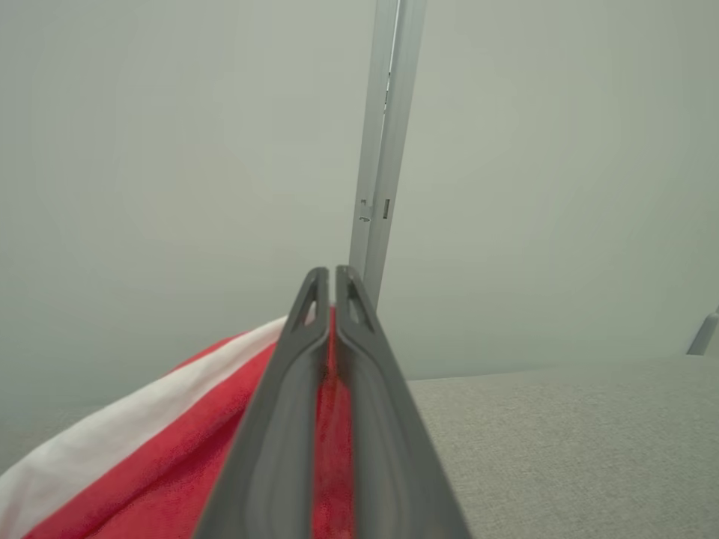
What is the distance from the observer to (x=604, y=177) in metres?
0.716

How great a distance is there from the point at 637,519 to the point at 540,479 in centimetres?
7.1

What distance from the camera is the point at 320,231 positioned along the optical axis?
0.593 m

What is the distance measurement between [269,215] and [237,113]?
0.155m

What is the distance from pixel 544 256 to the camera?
0.759 meters

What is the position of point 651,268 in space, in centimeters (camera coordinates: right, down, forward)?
(64.5, -0.3, 85.7)

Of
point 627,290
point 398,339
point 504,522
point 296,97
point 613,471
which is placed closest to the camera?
point 504,522

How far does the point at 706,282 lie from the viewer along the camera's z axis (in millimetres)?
928

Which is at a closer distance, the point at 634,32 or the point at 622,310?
the point at 634,32

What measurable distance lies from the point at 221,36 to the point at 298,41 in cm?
10.0

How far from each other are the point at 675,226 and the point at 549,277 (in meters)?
0.308

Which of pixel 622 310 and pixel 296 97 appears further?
pixel 622 310

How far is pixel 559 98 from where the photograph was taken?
617 millimetres

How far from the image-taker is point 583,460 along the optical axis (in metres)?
0.349

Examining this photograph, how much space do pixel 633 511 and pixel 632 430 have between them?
0.377 feet

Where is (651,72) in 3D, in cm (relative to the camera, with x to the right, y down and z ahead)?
(50.1, -33.8, 64.5)

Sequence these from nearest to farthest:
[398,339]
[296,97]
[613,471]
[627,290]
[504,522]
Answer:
[504,522] → [613,471] → [296,97] → [398,339] → [627,290]

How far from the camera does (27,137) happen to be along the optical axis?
0.415 meters

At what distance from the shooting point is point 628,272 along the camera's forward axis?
2.762 feet

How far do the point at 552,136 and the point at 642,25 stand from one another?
0.718ft

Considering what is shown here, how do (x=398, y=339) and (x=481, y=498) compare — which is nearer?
(x=481, y=498)

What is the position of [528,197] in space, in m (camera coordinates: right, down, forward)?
(0.304, -0.132, 0.687)

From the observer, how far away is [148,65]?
1.388 ft
